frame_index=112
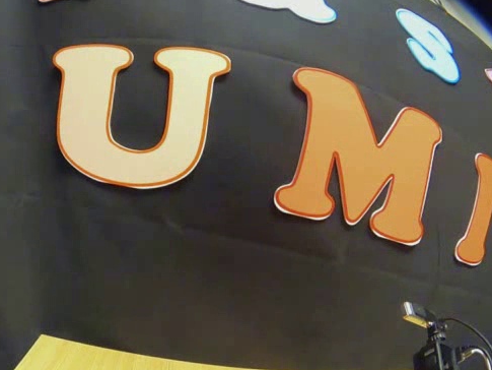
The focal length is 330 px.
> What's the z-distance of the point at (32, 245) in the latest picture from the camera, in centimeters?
The depth is 52 centimeters.
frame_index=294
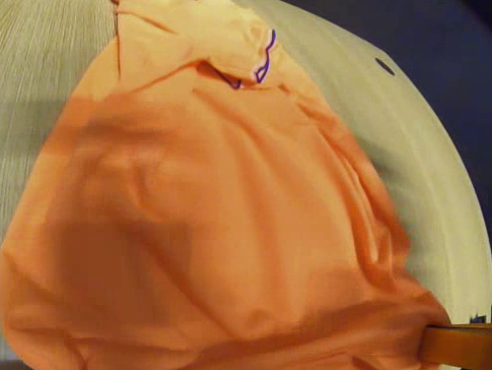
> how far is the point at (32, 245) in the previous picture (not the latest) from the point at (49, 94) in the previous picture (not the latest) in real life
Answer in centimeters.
Approximately 35 centimeters.
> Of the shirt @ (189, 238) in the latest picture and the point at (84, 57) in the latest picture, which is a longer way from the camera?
The point at (84, 57) in the latest picture is farther.
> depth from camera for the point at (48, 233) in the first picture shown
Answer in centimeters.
The depth is 53 centimeters.
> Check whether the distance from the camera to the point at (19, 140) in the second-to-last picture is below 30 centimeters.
No.
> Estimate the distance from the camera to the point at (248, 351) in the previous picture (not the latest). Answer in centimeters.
Close to 63 centimeters.
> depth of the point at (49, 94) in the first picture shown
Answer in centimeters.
About 54 centimeters.
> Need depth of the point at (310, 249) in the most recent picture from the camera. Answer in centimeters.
The point at (310, 249) in the most recent picture sits about 24 centimeters away.
